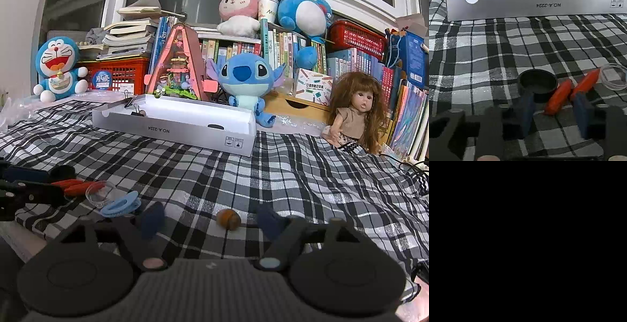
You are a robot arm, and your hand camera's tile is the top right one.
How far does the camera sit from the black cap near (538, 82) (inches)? around 7.2in
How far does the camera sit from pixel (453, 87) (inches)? around 7.5in
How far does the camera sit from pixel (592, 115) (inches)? around 3.9in
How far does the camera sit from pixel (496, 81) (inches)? around 7.8in
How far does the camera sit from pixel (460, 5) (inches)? around 11.0in
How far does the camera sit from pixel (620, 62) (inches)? around 8.8in
